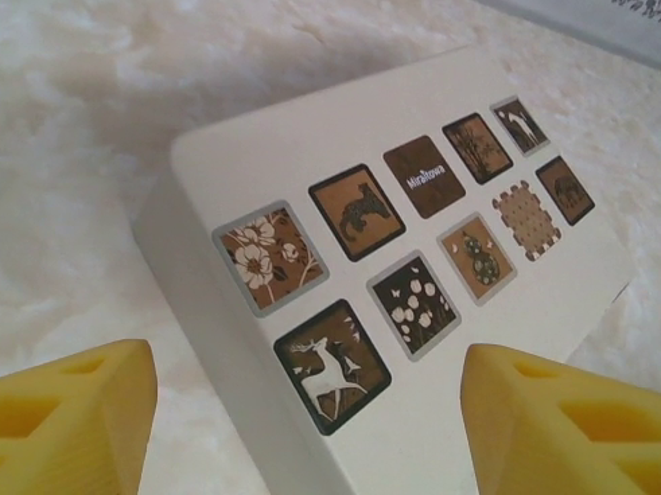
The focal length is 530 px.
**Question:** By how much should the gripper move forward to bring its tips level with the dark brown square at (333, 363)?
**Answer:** around 8 centimeters

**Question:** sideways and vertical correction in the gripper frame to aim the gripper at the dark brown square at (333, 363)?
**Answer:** 1 centimeter right; 8 centimeters down

